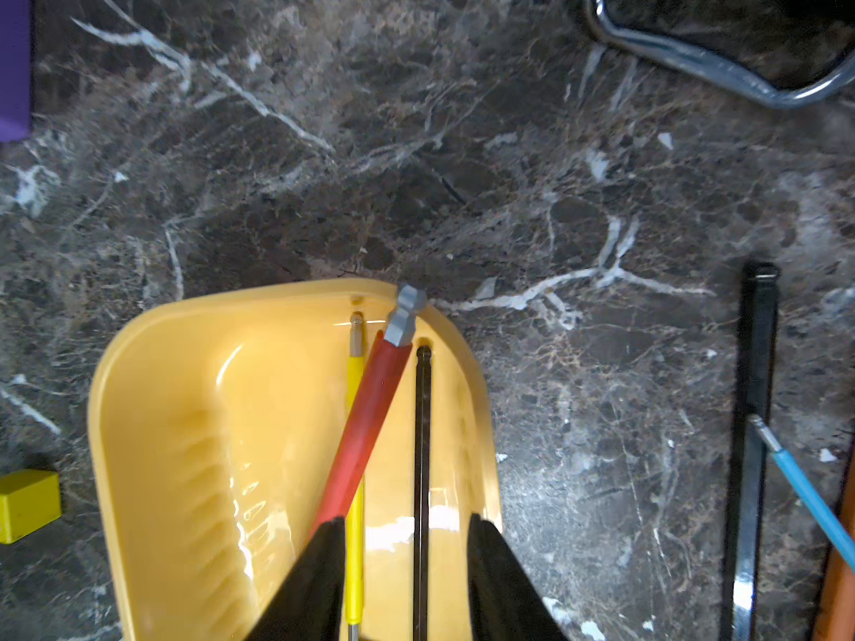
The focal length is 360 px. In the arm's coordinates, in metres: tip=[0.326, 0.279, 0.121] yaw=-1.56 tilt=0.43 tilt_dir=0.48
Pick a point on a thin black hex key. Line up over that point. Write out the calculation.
Thin black hex key: at (423, 434)
Where the gripper would land: (440, 410)
Offset right in the picture ≈ -0.008 m
Offset up in the picture ≈ -0.012 m
Picture right, in the arm's axes = (cos(yaw), sin(yaw)) = (cos(-1.56), sin(-1.56)) = (0.011, -1.000)
Picture up, in the arm's axes = (-sin(yaw), cos(yaw)) = (1.000, 0.011)
Move = offset right × picture right + offset up × picture up = -0.008 × (0.011, -1.000) + (-0.012) × (1.000, 0.011) = (-0.012, 0.008) m
New position = tip + move = (0.326, 0.279) + (-0.012, 0.008) = (0.314, 0.287) m
Length of the move = √((-0.012)² + 0.008²) = 0.014 m
Already lined up (within 0.02 m)? 0.014 < 0.02, so yes
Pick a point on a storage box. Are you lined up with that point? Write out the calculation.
Storage box: at (158, 444)
Where the gripper would land: (440, 410)
Offset right in the picture ≈ -0.135 m
Offset up in the picture ≈ -0.012 m
Picture right, in the arm's axes = (cos(yaw), sin(yaw)) = (cos(-1.56), sin(-1.56)) = (0.011, -1.000)
Picture up, in the arm's axes = (-sin(yaw), cos(yaw)) = (1.000, 0.011)
Move = offset right × picture right + offset up × picture up = -0.135 × (0.011, -1.000) + (-0.012) × (1.000, 0.011) = (-0.013, 0.135) m
New position = tip + move = (0.326, 0.279) + (-0.013, 0.135) = (0.313, 0.414) m
Length of the move = √((-0.013)² + 0.135²) = 0.136 m
Lined up (within 0.02 m)? 0.136 ≥ 0.02, so no
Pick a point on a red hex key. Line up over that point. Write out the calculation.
Red hex key: at (364, 423)
Where the gripper would land: (440, 410)
Offset right in the picture ≈ -0.024 m
Offset up in the picture ≈ 0.011 m (measured parallel to the ground, though from here the point appears below the landing spot)
Picture right, in the arm's axes = (cos(yaw), sin(yaw)) = (cos(-1.56), sin(-1.56)) = (0.011, -1.000)
Picture up, in the arm's axes = (-sin(yaw), cos(yaw)) = (1.000, 0.011)
Move = offset right × picture right + offset up × picture up = -0.024 × (0.011, -1.000) + 0.011 × (1.000, 0.011) = (0.011, 0.024) m
New position = tip + move = (0.326, 0.279) + (0.011, 0.024) = (0.337, 0.303) m
Length of the move = √(0.011² + 0.024²) = 0.026 m
Already lined up (within 0.02 m)? 0.026 ≥ 0.02, so no
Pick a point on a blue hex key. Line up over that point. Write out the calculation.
Blue hex key: at (826, 516)
Where the gripper would land: (440, 410)
Offset right in the picture ≈ 0.173 m
Offset up in the picture ≈ -0.033 m
Picture right, in the arm's axes = (cos(yaw), sin(yaw)) = (cos(-1.56), sin(-1.56)) = (0.011, -1.000)
Picture up, in the arm's axes = (-sin(yaw), cos(yaw)) = (1.000, 0.011)
Move = offset right × picture right + offset up × picture up = 0.173 × (0.011, -1.000) + (-0.033) × (1.000, 0.011) = (-0.031, -0.173) m
New position = tip + move = (0.326, 0.279) + (-0.031, -0.173) = (0.295, 0.106) m
Length of the move = √((-0.031)² + (-0.173)²) = 0.176 m
Already lined up (within 0.02 m)? 0.176 ≥ 0.02, so no
